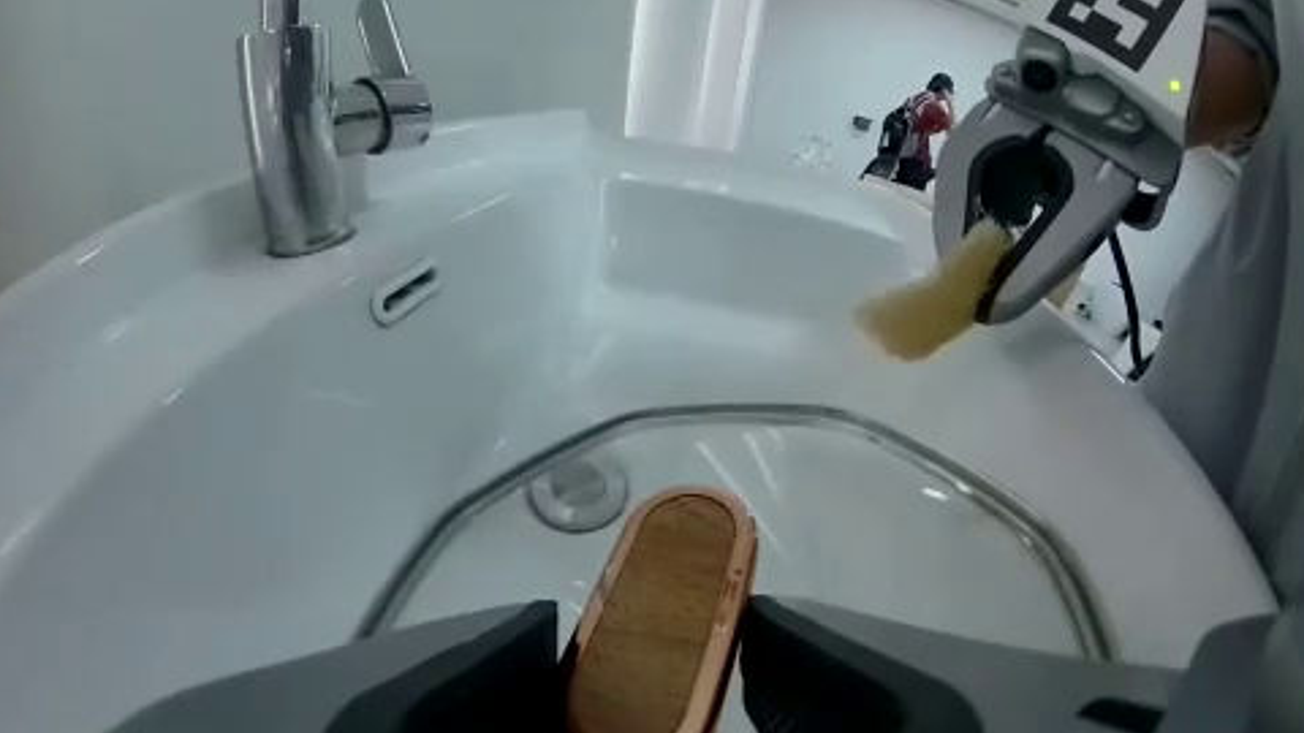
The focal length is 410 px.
**Jaw opening for the drain seen at (571, 498)?**
approximately 0.065 metres

